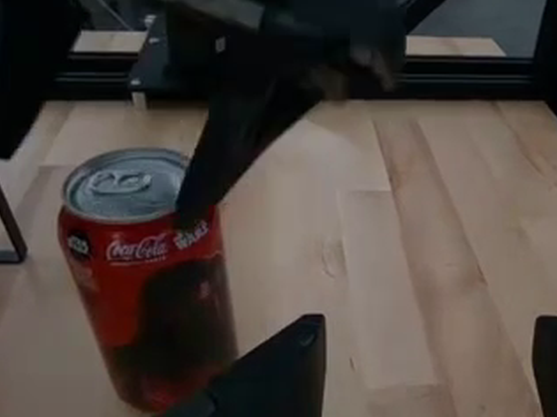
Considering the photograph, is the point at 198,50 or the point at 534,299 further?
the point at 198,50

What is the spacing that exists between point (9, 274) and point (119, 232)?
0.649 feet

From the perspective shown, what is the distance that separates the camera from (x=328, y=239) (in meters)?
0.408

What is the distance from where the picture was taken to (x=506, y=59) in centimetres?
61.4

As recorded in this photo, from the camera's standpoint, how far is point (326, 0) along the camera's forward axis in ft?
0.578

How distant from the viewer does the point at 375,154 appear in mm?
500

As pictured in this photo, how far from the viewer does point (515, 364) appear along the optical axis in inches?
12.10

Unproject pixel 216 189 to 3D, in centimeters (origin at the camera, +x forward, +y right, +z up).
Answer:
(21.8, -2.2, 0.7)

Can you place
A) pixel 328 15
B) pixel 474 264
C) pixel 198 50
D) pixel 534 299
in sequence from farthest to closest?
pixel 198 50
pixel 474 264
pixel 534 299
pixel 328 15

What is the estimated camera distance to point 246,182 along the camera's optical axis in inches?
18.44

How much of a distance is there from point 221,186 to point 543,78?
18.93 inches

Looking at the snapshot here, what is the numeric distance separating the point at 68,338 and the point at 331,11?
0.253 meters

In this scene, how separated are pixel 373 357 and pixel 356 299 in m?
0.047

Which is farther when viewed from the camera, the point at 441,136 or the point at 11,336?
the point at 441,136

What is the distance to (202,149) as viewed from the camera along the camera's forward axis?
210 mm

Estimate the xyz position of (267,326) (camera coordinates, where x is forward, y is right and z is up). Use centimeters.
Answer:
(34.4, -0.5, -7.0)

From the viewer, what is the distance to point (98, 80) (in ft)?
1.948

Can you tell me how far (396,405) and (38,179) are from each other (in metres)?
0.332

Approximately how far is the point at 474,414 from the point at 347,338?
0.085m

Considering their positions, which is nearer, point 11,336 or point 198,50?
point 11,336

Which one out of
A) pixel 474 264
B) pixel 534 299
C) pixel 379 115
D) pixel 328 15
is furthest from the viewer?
pixel 379 115

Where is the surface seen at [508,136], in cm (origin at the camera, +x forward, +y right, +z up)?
(52.3, 21.8, 6.9)

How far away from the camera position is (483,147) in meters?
0.505
